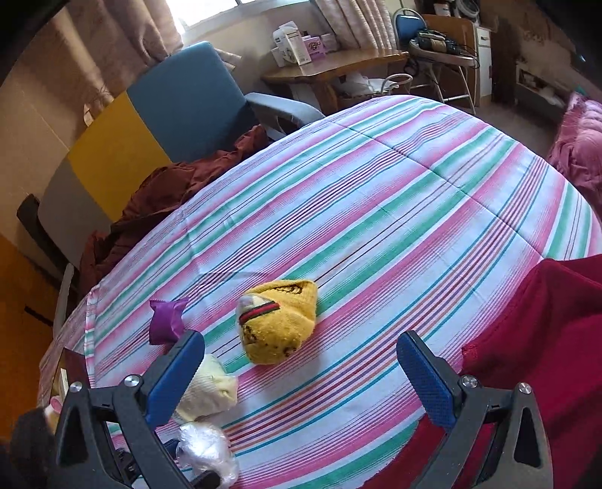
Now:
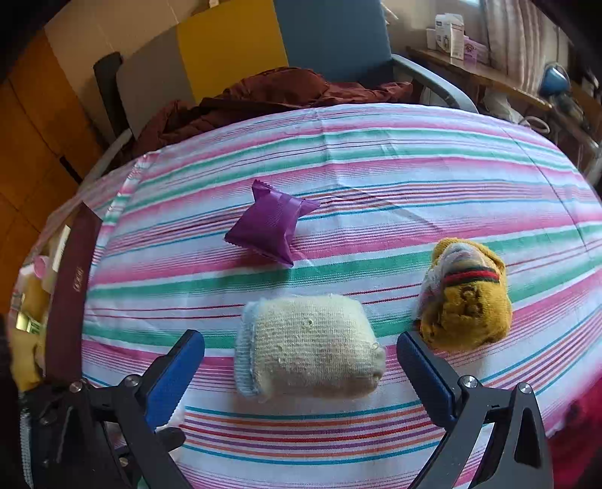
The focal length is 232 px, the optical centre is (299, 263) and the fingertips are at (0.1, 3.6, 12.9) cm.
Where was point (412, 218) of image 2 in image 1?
[247, 276]
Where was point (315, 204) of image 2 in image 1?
[186, 300]
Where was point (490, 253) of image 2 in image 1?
[280, 284]
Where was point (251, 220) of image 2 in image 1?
[154, 329]
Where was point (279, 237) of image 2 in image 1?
[170, 332]
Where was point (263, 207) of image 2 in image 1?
[156, 318]
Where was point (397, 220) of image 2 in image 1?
[237, 283]
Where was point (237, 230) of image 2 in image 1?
[152, 336]
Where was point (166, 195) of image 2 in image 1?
[115, 322]
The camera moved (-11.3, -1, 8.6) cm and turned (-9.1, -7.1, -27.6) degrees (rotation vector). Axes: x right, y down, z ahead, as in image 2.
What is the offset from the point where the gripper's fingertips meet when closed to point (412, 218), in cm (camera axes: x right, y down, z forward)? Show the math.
In image 1: (247, 276)
Lens distortion: too large to triangulate
Estimated depth ≈ 17.5 cm
Right of the camera ≈ 9.4 cm
Down from the camera ≈ -3.7 cm
Offset = (right, down, depth) - fingertips = (9.4, -3.7, 17.5) - (0.1, 3.6, 12.9) = (9.3, -7.3, 4.6) cm
Is that point where the fingertips would close? no
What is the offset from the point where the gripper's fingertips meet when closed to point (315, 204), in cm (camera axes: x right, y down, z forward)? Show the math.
In image 1: (186, 300)
Lens distortion: too large to triangulate
Estimated depth ≈ 17.9 cm
Right of the camera = (x - centre x) * depth / focal length = (315 - 299) * 17.9 / 232 = 1.2 cm
Down from the camera = (y - centre y) * depth / focal length = (204 - 263) * 17.9 / 232 = -4.6 cm
Offset = (right, down, depth) - fingertips = (1.2, -4.6, 17.9) - (0.1, 3.6, 12.9) = (1.1, -8.2, 5.0) cm
Is that point where the fingertips would close? no
